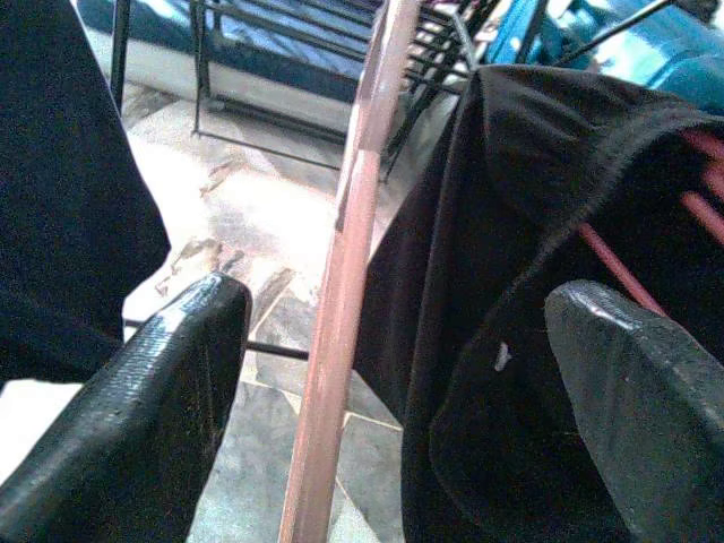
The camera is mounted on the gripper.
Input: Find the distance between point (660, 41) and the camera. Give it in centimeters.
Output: The depth is 60.2 centimeters.
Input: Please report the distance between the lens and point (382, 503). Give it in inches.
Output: Close to 30.8 inches.
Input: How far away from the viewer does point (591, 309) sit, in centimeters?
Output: Somewhere near 8.4 centimeters.
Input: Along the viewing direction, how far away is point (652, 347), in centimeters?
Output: About 7.0 centimeters from the camera.
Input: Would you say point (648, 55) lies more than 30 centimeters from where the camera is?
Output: yes
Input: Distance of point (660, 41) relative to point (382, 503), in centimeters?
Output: My estimate is 81.2 centimeters.
